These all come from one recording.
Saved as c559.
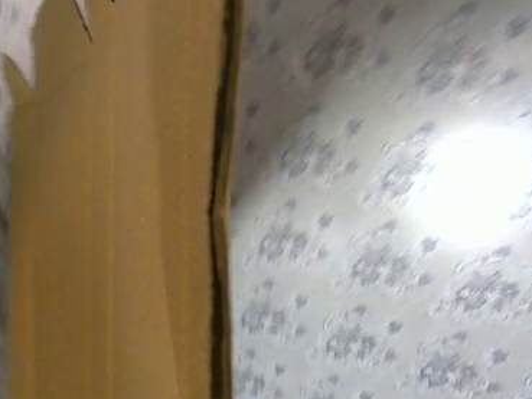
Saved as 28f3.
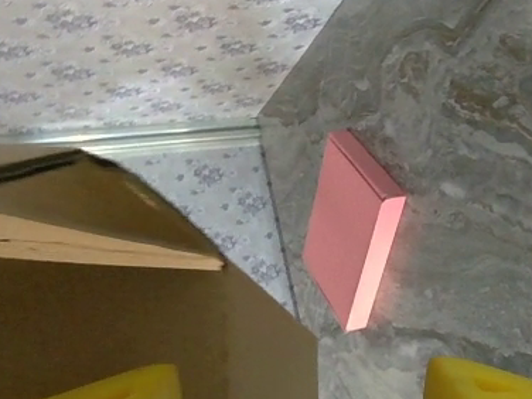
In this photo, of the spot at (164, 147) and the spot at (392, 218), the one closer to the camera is the spot at (392, 218).
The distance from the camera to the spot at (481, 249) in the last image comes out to forty-six centimetres.
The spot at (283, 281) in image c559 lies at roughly fifty-four centimetres from the camera.
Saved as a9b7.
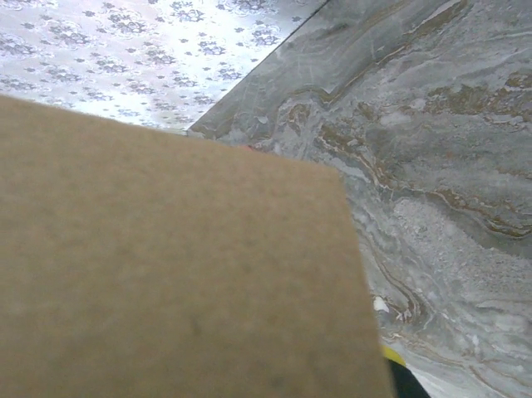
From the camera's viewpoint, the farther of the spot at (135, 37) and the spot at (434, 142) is the spot at (135, 37).
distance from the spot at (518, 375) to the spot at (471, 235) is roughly twelve centimetres
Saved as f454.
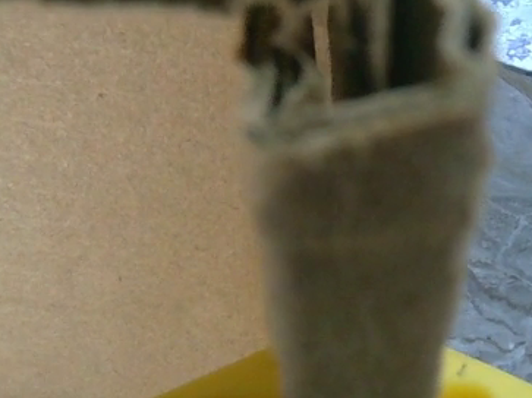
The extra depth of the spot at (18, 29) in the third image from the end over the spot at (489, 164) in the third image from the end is thirteen centimetres.
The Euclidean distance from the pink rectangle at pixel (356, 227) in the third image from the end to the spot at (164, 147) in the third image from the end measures forty-one centimetres.
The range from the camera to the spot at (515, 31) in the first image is forty-two centimetres.
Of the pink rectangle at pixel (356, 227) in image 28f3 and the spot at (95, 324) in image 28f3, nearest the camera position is the spot at (95, 324) in image 28f3.
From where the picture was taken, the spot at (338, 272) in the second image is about sixty-five centimetres away.
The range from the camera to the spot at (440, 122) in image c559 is forty-five centimetres.
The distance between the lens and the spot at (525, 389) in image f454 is seven centimetres.
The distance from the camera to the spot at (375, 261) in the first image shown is fifty centimetres.
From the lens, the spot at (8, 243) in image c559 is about fifty-five centimetres away.
